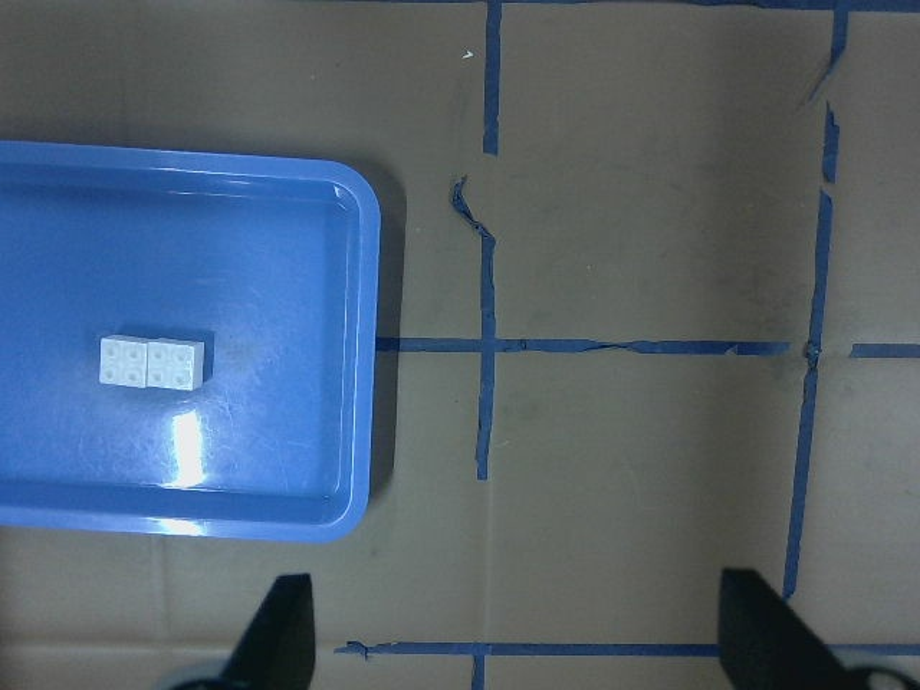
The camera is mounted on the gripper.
How do I reposition the tool tip sideways and up or down so it's aimed at the block at (122, 352)? Measure in cm.

Left by 24.9 centimetres, then up by 2.5 centimetres.

Going 10 centimetres along the direction the fingers point: short of the block at (122, 352) still? Yes or no?

Yes.

